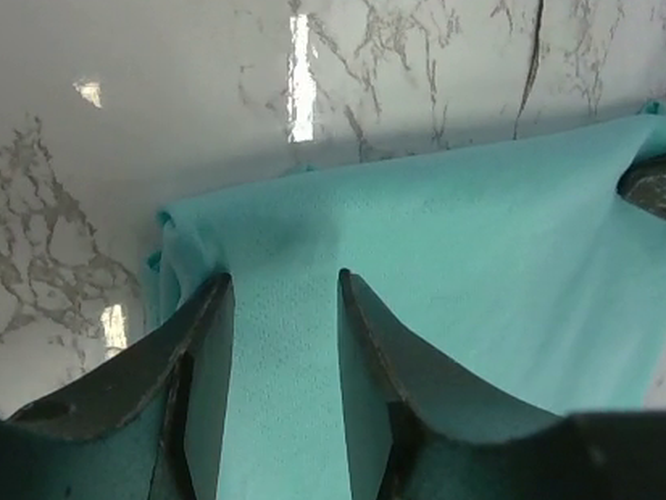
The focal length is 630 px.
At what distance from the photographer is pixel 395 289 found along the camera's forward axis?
0.185 metres

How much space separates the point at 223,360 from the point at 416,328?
85mm

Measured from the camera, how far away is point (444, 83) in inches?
7.09

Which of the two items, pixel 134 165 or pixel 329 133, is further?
pixel 329 133

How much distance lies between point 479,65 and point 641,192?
0.096 m

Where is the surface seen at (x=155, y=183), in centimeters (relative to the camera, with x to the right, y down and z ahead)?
(-4.0, -1.5, 13.8)

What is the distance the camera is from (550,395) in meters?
0.265

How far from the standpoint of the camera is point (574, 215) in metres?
0.230

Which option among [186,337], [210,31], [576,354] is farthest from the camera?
[576,354]

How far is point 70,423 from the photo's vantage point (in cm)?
6.7

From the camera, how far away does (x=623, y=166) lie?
0.791 ft

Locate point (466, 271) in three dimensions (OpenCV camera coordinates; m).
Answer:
(0.042, 0.007, 0.202)

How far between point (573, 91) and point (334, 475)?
150 millimetres

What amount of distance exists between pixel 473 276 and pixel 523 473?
165mm

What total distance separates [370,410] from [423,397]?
1.4cm

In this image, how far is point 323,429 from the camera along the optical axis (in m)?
0.187

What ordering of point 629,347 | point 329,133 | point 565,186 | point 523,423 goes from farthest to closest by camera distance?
1. point 629,347
2. point 565,186
3. point 329,133
4. point 523,423

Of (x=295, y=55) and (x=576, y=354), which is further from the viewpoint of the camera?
(x=576, y=354)

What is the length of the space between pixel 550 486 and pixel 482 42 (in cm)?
16.5

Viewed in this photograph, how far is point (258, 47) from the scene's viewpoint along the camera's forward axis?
140mm

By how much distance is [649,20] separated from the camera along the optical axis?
0.759 ft

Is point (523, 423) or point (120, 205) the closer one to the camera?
point (523, 423)

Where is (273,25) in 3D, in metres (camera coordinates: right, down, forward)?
(-0.014, -0.051, 0.140)
